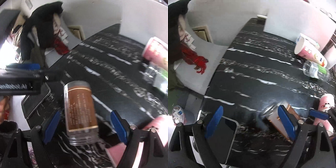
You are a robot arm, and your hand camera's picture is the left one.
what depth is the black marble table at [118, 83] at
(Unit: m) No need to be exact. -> 0.20 m
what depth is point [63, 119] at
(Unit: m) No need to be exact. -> 0.18 m
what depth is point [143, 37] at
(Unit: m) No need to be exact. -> 0.24 m
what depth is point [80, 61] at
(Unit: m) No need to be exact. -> 0.27 m
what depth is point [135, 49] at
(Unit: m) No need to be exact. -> 0.25 m
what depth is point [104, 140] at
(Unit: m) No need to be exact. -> 0.14 m
